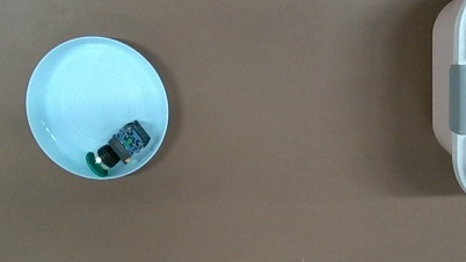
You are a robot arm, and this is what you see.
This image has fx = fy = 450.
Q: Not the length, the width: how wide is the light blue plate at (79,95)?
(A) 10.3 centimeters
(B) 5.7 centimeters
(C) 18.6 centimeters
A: (C)
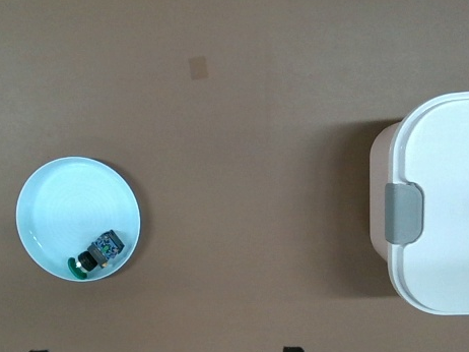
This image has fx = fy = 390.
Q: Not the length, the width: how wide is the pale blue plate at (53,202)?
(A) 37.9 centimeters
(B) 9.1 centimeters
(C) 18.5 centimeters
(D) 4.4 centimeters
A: (C)
